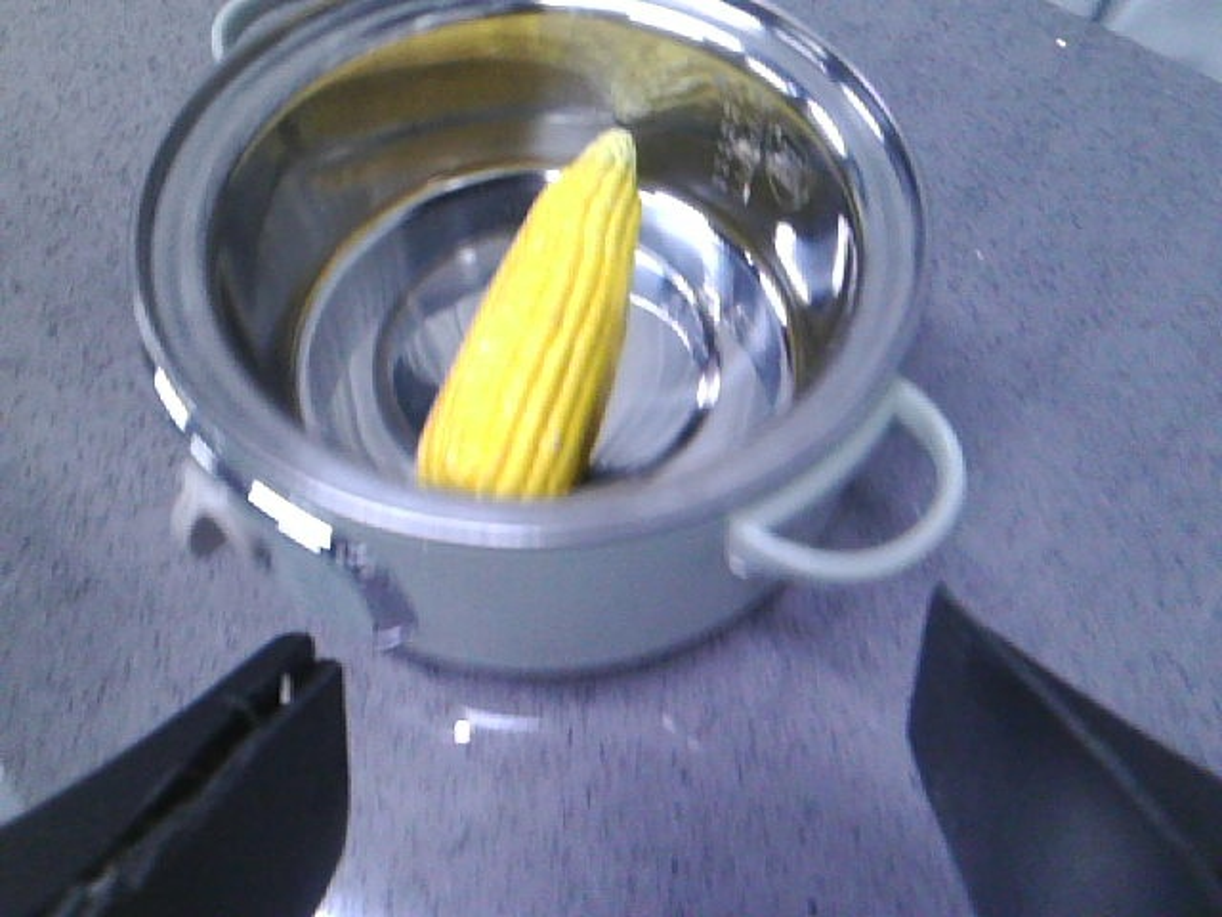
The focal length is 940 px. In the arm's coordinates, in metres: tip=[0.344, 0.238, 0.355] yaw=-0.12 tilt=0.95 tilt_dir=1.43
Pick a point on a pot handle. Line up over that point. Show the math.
Pot handle: at (760, 553)
Spot straight below the gripper: below the picture
Gap right in the picture ≈ 0.038 m
Gap up in the picture ≈ 0.071 m
Picture right, in the arm's axes = (cos(yaw), sin(yaw)) = (cos(-0.12), sin(-0.12)) = (0.993, -0.120)
Picture up, in the arm's axes = (-sin(yaw), cos(yaw)) = (0.120, 0.993)
Move = gap right × picture right + gap up × picture up = 0.038 × (0.993, -0.120) + 0.071 × (0.120, 0.993) = (0.046, 0.066) m
New position = tip + move = (0.344, 0.238) + (0.046, 0.066) = (0.390, 0.304) m
Length of the move = √(0.046² + 0.066²) = 0.080 m
Lined up already (within 0.02 m)? 0.080 ≥ 0.02, so no
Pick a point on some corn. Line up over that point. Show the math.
Corn: at (510, 428)
Spot straight below the gripper: below the picture
Gap right in the picture ≈ -0.031 m
Gap up in the picture ≈ 0.126 m
Picture right, in the arm's axes = (cos(yaw), sin(yaw)) = (cos(-0.12), sin(-0.12)) = (0.993, -0.120)
Picture up, in the arm's axes = (-sin(yaw), cos(yaw)) = (0.120, 0.993)
Move = gap right × picture right + gap up × picture up = -0.031 × (0.993, -0.120) + 0.126 × (0.120, 0.993) = (-0.016, 0.129) m
New position = tip + move = (0.344, 0.238) + (-0.016, 0.129) = (0.328, 0.367) m
Length of the move = √((-0.016)² + 0.129²) = 0.130 m
Lined up already (within 0.02 m)? 0.130 ≥ 0.02, so no
